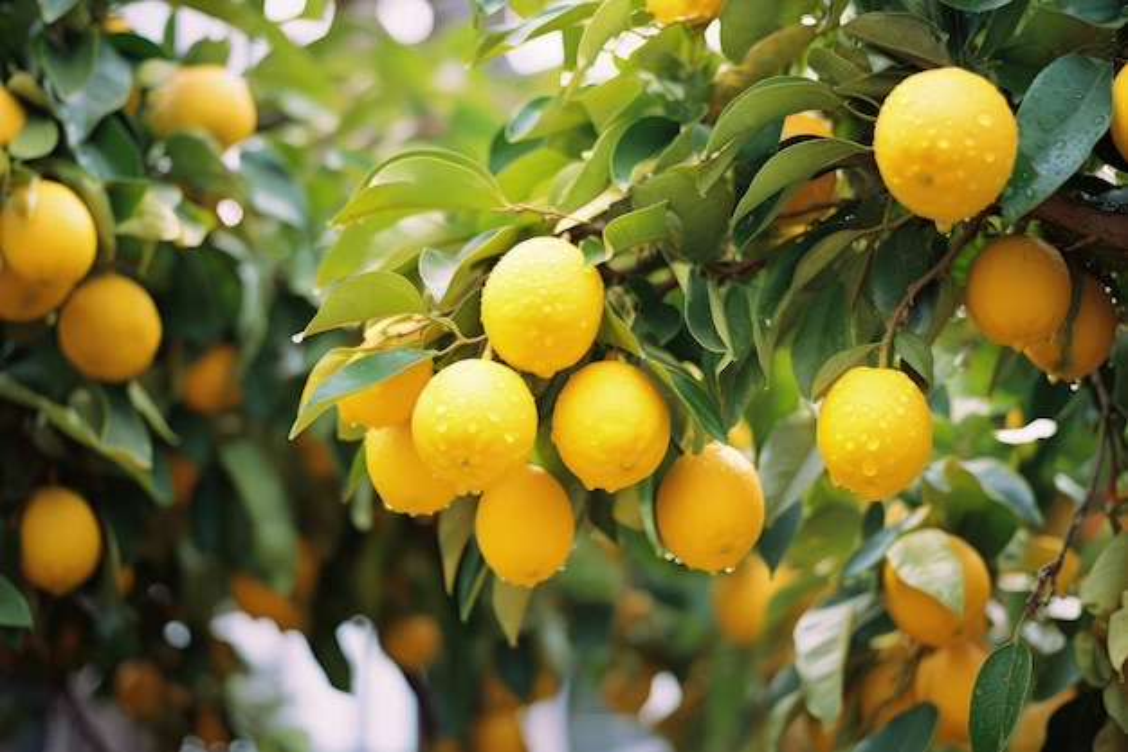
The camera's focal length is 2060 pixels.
> Quick check: the glossy leaf located at x=1058, y=128 wider than 2 centimetres?
Yep.
> What would you say the width of the ripe citrus fruit located at x=945, y=143 is (cm)? Just the number.
6.3
> Estimate the real-world distance between the lemon cluster located at x=581, y=428 and the green leaf located at x=422, y=184. (Unit: cm) Just the number.
17.3
> The lemon cluster located at x=581, y=428 width (cm)? Just the number.
18.4
> The glossy leaf located at x=1058, y=128 length (cm)? Just the number.
8.4
